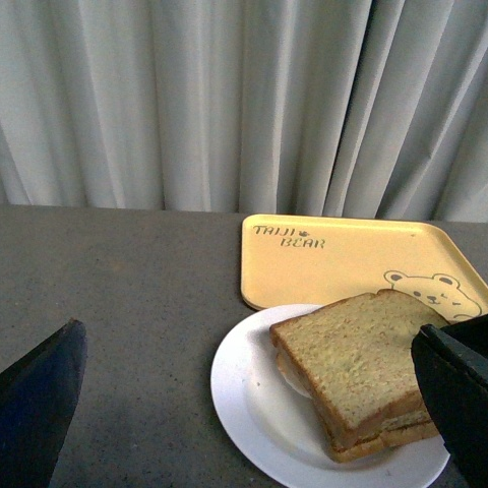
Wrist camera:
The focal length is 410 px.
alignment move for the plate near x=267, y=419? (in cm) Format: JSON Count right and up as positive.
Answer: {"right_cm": 4.1, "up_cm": -23.1}
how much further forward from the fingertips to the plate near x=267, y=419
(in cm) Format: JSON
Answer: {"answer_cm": 15.1}
